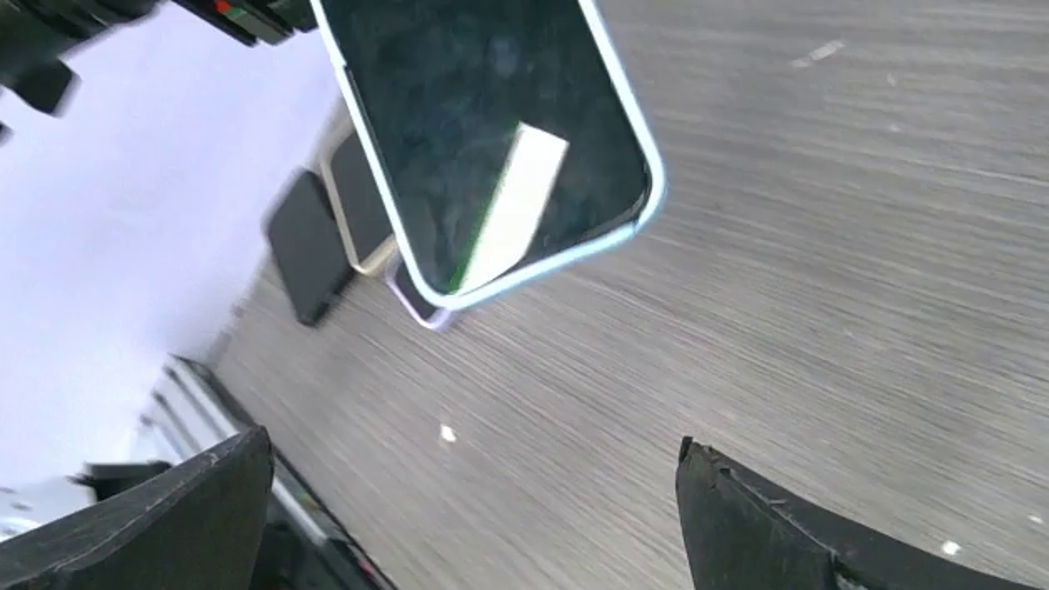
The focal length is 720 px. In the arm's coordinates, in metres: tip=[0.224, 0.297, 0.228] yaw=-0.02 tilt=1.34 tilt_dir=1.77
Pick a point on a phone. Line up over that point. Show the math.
Phone: pixel (487, 90)
Going straight down, the gripper lands at: (815, 558)
Error right in the picture ≈ -0.006 m
Error up in the picture ≈ 0.110 m
Picture right, in the arm's axes = (cos(yaw), sin(yaw)) = (cos(-0.02), sin(-0.02)) = (1.000, -0.020)
Picture up, in the arm's axes = (-sin(yaw), cos(yaw)) = (0.020, 1.000)
Move = error right × picture right + error up × picture up = -0.006 × (1.000, -0.020) + 0.110 × (0.020, 1.000) = (-0.004, 0.110) m
New position = tip + move = (0.224, 0.297) + (-0.004, 0.110) = (0.220, 0.407) m
Length of the move = √((-0.004)² + 0.110²) = 0.110 m
Lined up before the move (within 0.02 m)? 0.110 ≥ 0.02, so no
